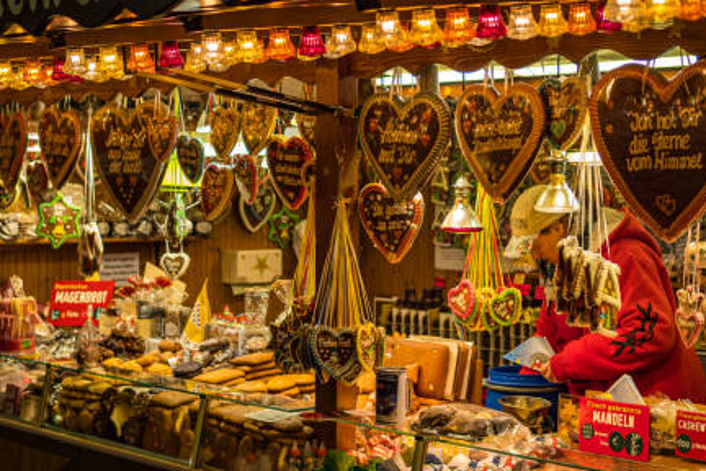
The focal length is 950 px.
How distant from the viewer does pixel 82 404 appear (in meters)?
4.78

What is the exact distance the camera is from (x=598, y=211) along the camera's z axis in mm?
3844

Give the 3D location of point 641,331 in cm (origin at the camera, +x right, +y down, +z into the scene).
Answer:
(135, 45, 439)

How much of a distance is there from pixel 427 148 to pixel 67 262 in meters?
5.45

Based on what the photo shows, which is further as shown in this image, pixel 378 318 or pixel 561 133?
pixel 378 318

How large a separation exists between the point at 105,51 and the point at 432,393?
2343 mm

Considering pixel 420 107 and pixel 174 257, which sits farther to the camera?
pixel 174 257

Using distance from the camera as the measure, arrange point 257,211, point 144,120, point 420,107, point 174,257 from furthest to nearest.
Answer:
point 257,211, point 174,257, point 144,120, point 420,107

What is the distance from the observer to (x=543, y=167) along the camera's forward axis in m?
5.52

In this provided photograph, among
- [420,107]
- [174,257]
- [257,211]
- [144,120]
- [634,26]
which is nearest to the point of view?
[634,26]

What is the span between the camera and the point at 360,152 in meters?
3.97

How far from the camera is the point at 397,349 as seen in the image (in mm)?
5159

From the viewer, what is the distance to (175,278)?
7.04m

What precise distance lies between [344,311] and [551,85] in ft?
4.00

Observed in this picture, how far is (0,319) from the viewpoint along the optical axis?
556 cm

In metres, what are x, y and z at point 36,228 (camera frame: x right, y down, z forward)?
(-2.13, -0.05, 6.53)

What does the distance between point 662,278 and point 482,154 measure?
1.63 m

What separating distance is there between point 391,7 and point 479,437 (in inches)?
65.5

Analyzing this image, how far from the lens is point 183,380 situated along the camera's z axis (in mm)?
4702

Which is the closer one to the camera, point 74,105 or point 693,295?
point 693,295

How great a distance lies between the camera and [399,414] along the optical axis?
382cm

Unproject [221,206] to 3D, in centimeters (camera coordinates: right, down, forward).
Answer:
(-72, -16, 523)

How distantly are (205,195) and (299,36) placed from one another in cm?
156
